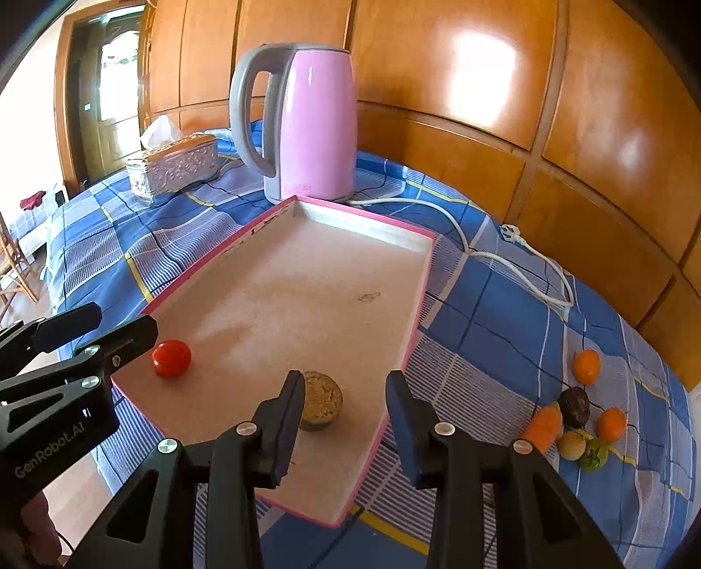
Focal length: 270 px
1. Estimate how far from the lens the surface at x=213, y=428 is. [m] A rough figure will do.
Approximately 0.14 metres.
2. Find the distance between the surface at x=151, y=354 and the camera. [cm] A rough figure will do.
Approximately 15 centimetres.
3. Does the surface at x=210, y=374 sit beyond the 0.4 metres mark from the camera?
No.
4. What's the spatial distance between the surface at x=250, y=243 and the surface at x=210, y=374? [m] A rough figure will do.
Approximately 0.15 metres.
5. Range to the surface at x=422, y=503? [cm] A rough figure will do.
Approximately 12 centimetres.
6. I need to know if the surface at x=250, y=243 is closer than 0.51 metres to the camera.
Yes.
